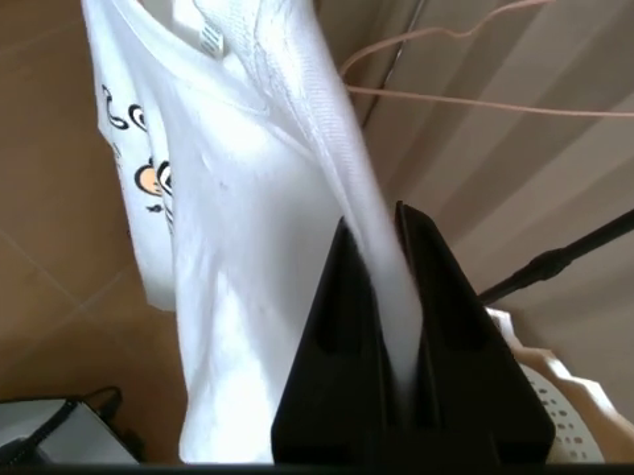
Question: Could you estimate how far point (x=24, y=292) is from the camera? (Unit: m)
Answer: ~1.141m

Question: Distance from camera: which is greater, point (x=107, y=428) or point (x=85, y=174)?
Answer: Point (x=85, y=174)

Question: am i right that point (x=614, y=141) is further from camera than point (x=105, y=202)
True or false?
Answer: False

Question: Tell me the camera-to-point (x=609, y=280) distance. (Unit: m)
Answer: ~0.972m

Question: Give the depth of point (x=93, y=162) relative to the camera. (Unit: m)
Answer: ~1.360m

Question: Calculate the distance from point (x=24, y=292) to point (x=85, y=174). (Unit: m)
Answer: ~0.387m

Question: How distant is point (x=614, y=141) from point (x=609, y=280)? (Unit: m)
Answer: ~0.394m

